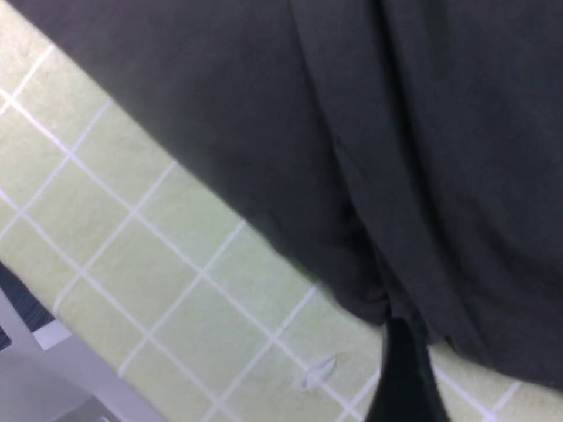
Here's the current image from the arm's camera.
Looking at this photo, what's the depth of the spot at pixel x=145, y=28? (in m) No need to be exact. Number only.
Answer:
0.28
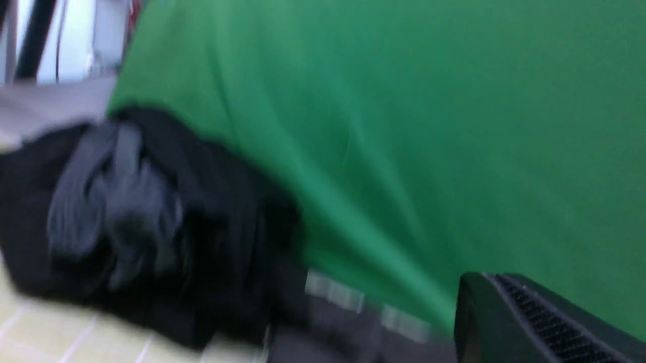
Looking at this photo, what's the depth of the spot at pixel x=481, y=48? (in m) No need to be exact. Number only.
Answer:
0.45
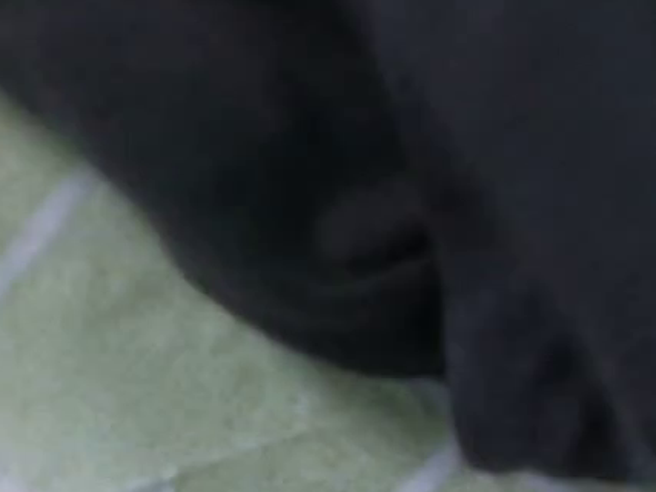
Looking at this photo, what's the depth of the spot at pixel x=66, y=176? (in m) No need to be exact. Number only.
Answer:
0.14
